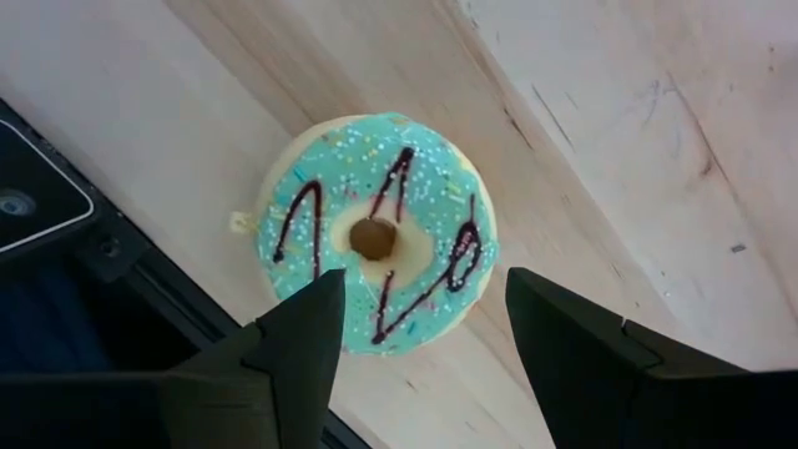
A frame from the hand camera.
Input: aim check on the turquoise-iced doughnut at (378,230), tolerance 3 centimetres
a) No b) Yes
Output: b
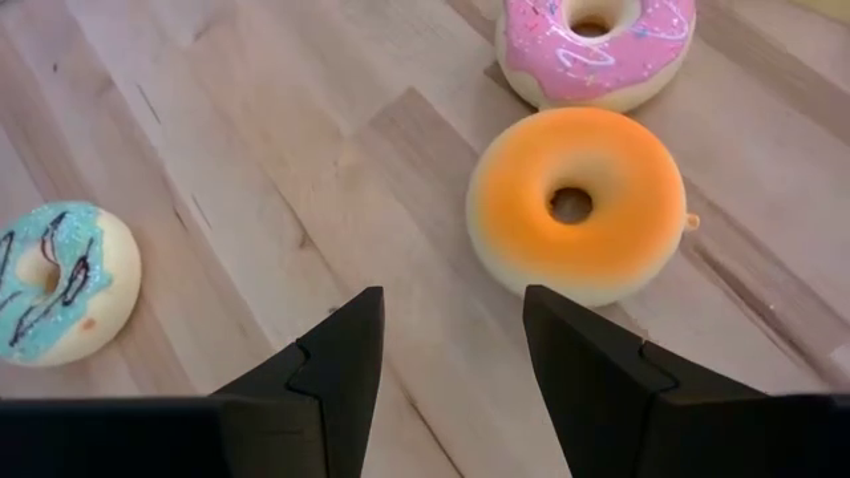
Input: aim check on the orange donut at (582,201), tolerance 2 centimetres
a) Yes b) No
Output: b
